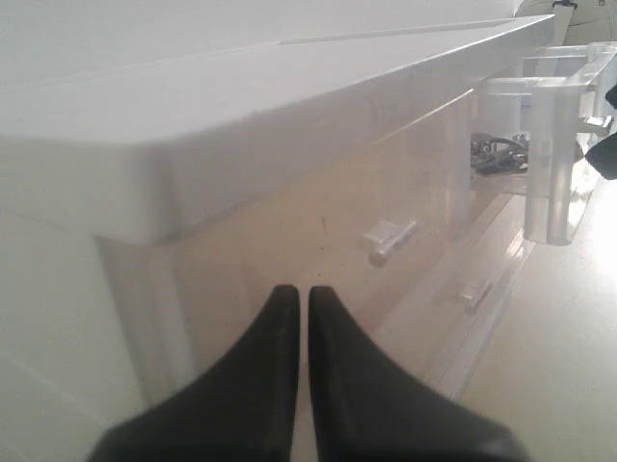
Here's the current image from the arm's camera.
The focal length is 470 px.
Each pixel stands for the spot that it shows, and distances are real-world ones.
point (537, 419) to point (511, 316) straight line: 0.113 metres
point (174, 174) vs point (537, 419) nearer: point (174, 174)
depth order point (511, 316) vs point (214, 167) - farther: point (511, 316)
